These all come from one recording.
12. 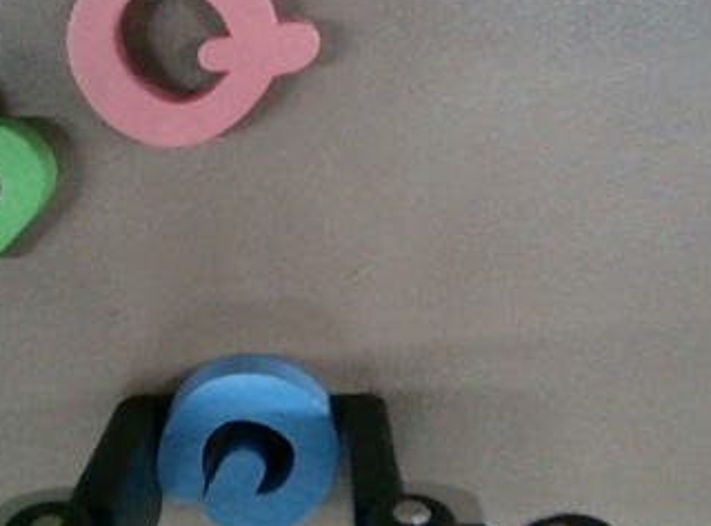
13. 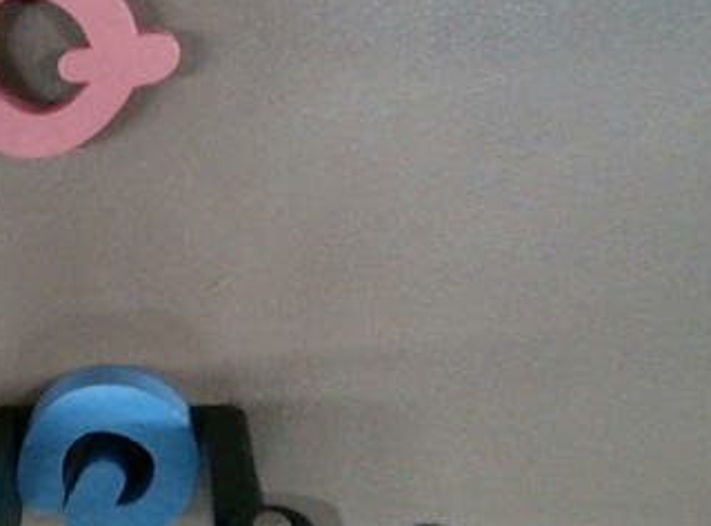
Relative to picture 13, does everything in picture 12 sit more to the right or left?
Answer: right
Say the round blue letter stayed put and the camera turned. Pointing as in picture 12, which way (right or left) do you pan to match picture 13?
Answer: right
